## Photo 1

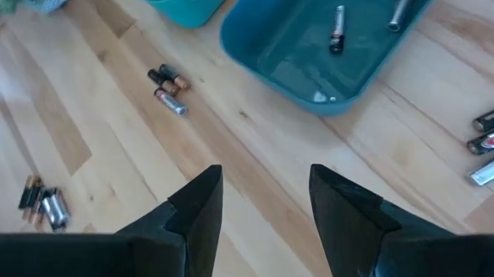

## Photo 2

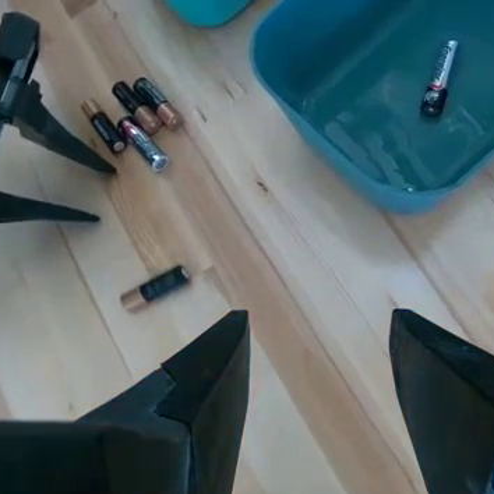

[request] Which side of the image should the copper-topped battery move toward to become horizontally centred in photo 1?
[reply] Right
